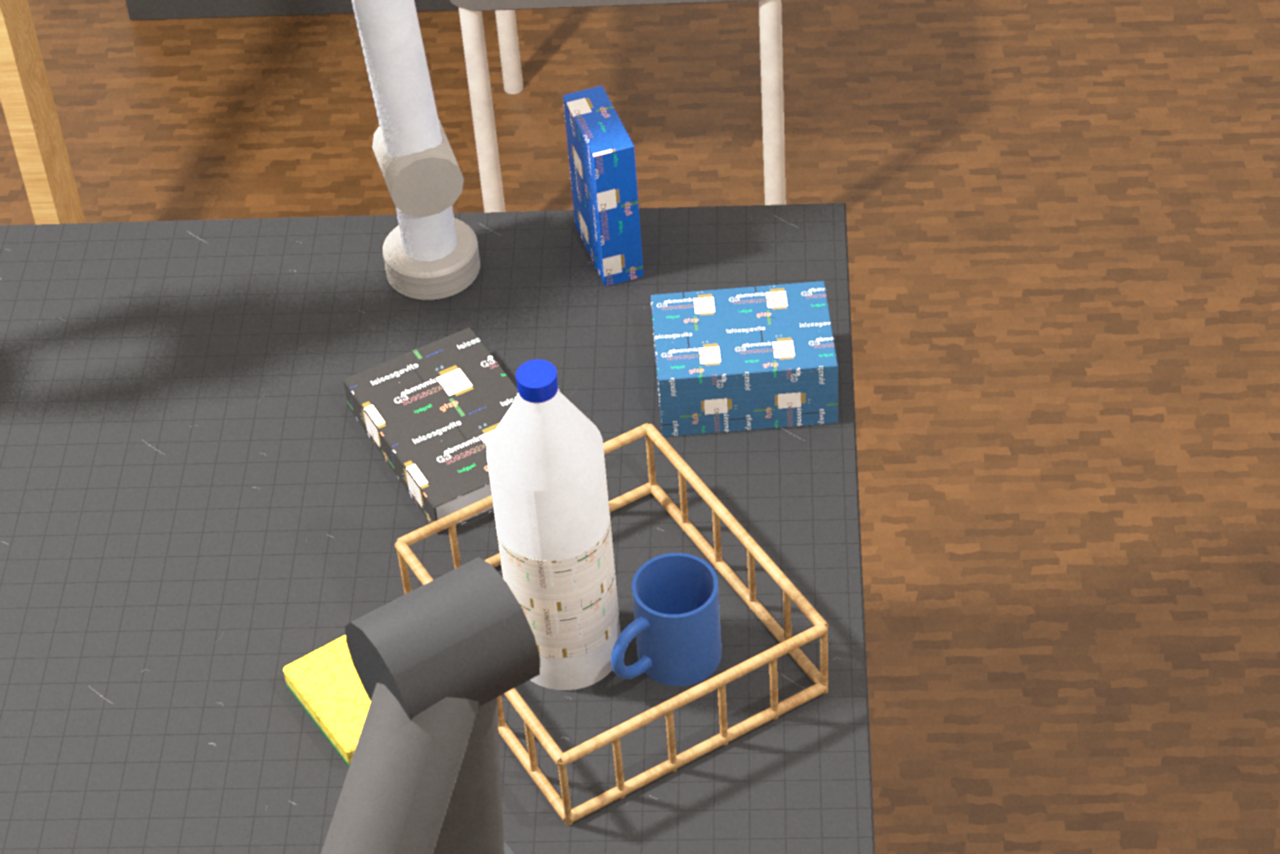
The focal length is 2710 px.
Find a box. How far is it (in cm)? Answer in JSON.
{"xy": [603, 185], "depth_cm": 243.1}
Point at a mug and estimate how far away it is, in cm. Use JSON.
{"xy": [673, 622], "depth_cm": 211.9}
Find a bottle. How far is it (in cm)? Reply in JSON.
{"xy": [556, 529], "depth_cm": 204.4}
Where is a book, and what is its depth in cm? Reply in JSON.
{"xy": [435, 420], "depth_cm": 235.5}
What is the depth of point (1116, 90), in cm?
392.5
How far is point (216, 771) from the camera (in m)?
2.139
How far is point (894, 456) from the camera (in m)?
3.431
